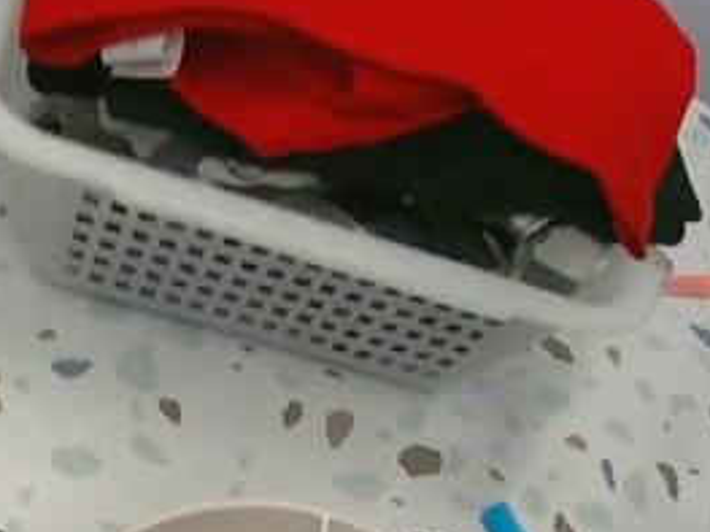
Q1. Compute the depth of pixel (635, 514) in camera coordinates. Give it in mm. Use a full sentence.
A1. The distance between the lens and pixel (635, 514) is 473 millimeters.

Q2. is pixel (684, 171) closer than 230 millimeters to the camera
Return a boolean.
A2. False

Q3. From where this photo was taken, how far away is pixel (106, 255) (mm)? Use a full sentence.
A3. From the look of it, pixel (106, 255) is 396 millimeters from the camera.

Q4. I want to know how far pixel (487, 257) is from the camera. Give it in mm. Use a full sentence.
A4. Pixel (487, 257) lies at roughly 404 millimeters from the camera.

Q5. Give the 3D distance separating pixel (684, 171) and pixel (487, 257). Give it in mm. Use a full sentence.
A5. Pixel (487, 257) lies at a distance from pixel (684, 171) of about 93 millimeters.

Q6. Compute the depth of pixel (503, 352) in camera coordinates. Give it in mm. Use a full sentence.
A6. Along the camera's viewing axis, pixel (503, 352) is 426 millimeters out.

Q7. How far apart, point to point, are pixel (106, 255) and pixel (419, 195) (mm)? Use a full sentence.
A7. Between pixel (106, 255) and pixel (419, 195), the distance is 121 millimeters.

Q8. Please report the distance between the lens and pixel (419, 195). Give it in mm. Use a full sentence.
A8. From the viewpoint of this photo, pixel (419, 195) is 365 millimeters away.

